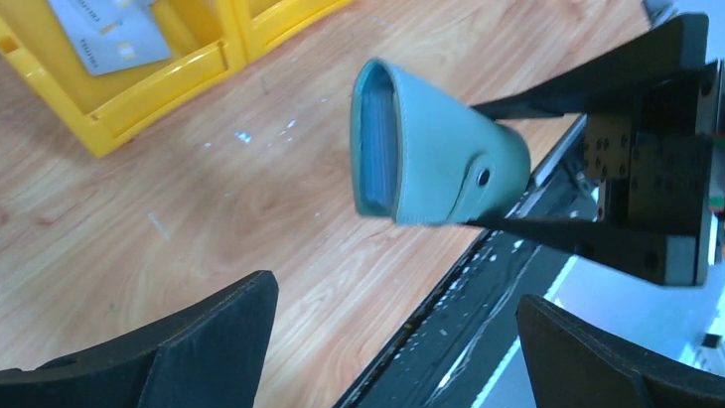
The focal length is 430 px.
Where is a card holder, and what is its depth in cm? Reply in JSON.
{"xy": [431, 160], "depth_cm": 20.0}
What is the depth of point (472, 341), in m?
0.470
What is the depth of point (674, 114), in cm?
18.7
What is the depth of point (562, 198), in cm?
54.8
